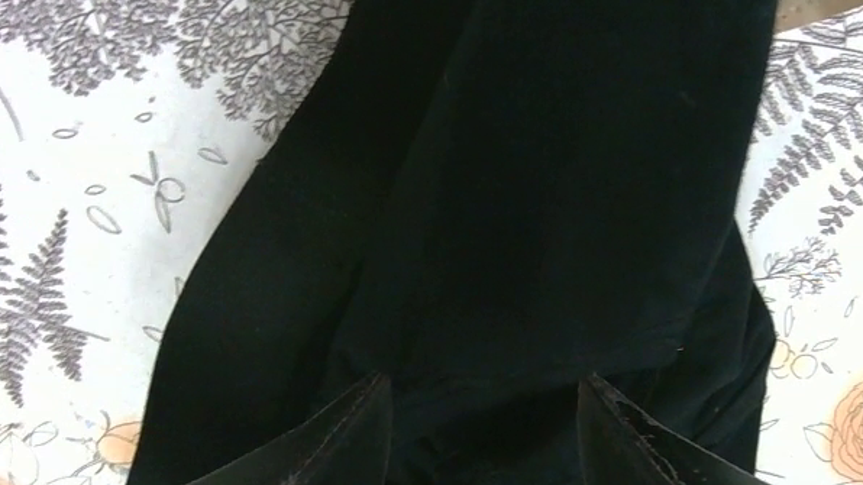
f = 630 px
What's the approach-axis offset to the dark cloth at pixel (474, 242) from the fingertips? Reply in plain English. Depth-wise, along the approach, the dark cloth at pixel (474, 242) lies in front of the fingers by 1.4 inches.
